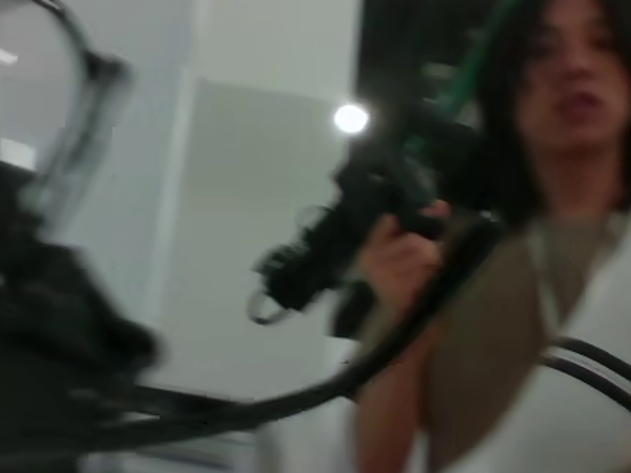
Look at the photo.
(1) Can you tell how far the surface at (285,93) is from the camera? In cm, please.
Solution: 204
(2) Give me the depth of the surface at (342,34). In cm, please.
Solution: 212
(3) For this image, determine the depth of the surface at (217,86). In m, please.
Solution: 2.01
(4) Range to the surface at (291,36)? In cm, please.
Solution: 210
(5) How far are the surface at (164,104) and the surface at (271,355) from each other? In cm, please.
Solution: 101
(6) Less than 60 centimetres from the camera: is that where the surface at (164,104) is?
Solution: no
